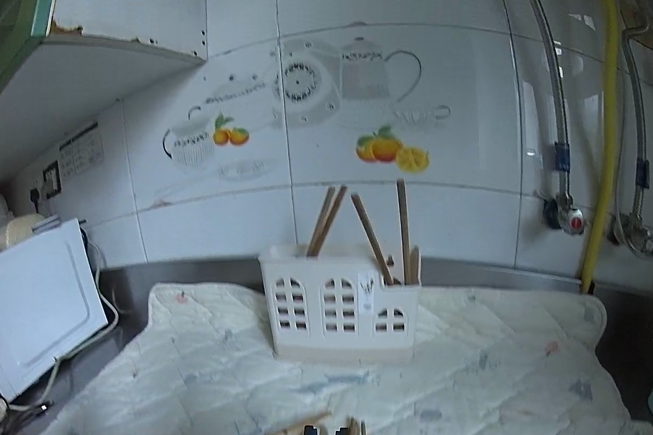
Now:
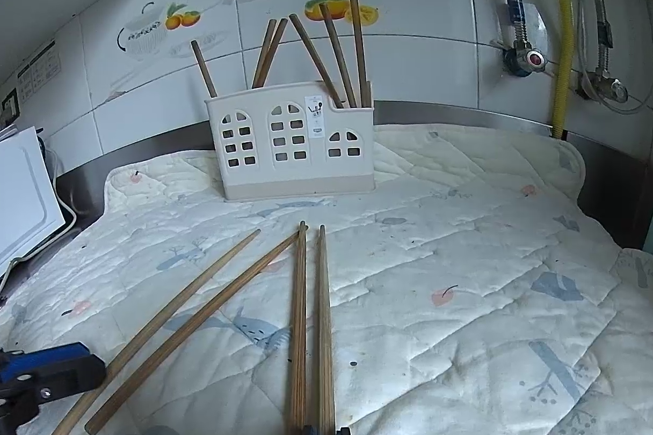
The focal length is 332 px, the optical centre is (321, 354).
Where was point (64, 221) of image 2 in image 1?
[106, 320]
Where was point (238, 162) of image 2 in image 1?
[289, 325]
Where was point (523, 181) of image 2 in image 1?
[548, 338]
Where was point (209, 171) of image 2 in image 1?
[255, 310]
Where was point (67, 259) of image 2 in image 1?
[120, 389]
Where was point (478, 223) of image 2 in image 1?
[502, 411]
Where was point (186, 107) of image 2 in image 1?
[232, 232]
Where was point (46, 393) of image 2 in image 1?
moved
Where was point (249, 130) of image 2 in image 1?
[302, 298]
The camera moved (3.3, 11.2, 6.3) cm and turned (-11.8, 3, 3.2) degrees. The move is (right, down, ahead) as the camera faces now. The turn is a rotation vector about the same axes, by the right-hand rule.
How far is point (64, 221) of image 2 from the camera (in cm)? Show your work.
In image 1: (106, 320)
Lens distortion: too large to triangulate
Depth by eye ≈ 48.8 cm
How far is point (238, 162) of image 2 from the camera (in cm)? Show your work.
In image 1: (289, 325)
Lens distortion: too large to triangulate
Depth by eye ≈ 34.3 cm
